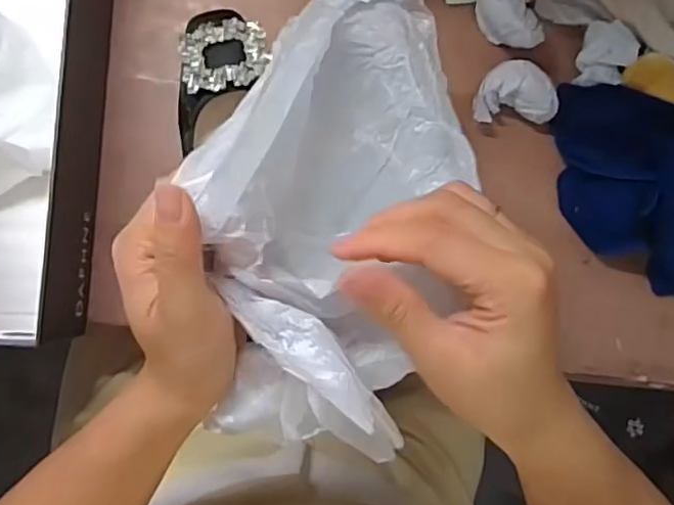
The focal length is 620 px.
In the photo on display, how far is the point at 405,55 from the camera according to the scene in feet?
1.216

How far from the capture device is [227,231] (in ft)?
0.820

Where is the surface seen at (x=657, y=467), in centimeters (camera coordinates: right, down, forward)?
(60.9, 40.7, 117.4)

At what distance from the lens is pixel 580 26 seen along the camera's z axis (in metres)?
0.493

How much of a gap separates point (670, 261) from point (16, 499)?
1.565ft

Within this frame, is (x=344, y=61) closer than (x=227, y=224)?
No

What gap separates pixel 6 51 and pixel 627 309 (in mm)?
489

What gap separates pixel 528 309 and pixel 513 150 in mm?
289

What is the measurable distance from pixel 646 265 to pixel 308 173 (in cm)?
29.7

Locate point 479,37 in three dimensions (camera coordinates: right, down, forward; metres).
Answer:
(0.115, -0.174, 0.494)

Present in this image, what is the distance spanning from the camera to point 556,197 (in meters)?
0.492

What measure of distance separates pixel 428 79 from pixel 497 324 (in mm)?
194

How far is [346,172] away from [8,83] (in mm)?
231

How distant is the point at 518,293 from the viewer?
0.758ft

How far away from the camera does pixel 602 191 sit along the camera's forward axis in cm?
47.2

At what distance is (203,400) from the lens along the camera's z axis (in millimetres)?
292

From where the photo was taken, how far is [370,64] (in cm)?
38.4

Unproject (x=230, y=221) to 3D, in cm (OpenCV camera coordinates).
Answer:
(-4.3, -1.3, 25.0)

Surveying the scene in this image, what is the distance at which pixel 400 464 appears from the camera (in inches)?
20.30
